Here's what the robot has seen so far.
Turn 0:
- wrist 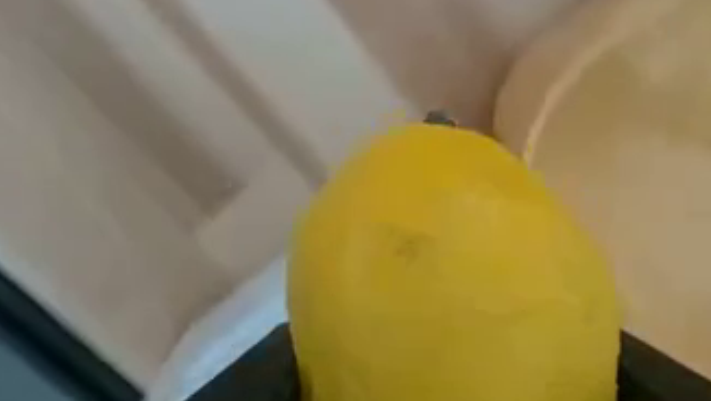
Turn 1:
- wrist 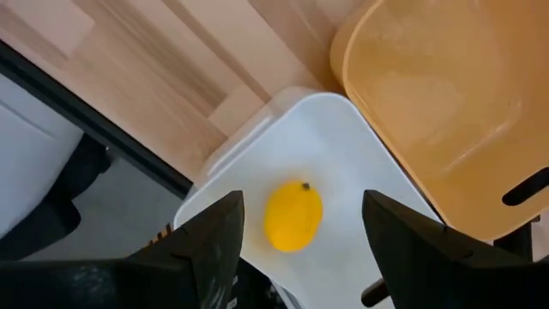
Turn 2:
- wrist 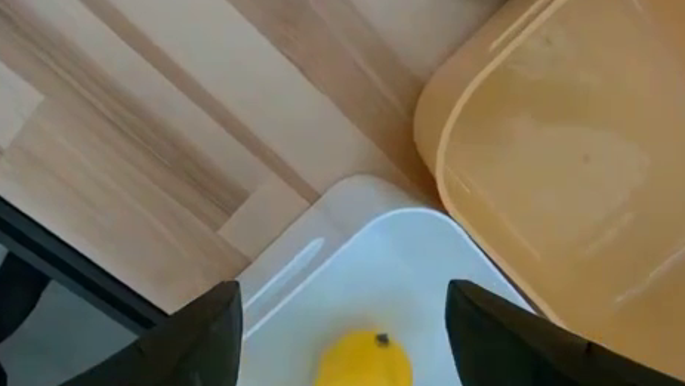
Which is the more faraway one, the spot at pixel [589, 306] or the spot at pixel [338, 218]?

spot at pixel [589, 306]

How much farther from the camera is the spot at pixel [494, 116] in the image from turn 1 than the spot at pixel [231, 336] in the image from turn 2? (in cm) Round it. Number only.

17

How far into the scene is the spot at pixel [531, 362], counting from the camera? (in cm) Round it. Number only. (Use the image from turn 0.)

8

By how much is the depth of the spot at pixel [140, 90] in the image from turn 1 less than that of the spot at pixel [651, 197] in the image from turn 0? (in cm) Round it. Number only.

4

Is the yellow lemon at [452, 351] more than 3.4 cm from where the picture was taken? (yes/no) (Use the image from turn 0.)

Yes.

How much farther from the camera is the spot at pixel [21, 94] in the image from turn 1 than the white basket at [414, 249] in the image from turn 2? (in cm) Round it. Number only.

8

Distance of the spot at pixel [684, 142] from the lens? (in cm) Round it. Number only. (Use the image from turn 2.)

26

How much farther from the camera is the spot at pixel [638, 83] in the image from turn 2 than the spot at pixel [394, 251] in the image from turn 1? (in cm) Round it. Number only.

17

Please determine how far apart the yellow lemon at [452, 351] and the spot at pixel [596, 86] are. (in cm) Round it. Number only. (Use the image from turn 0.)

18

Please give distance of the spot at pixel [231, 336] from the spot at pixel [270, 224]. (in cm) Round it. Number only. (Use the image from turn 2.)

16

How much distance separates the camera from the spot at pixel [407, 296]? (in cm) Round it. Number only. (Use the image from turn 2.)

27

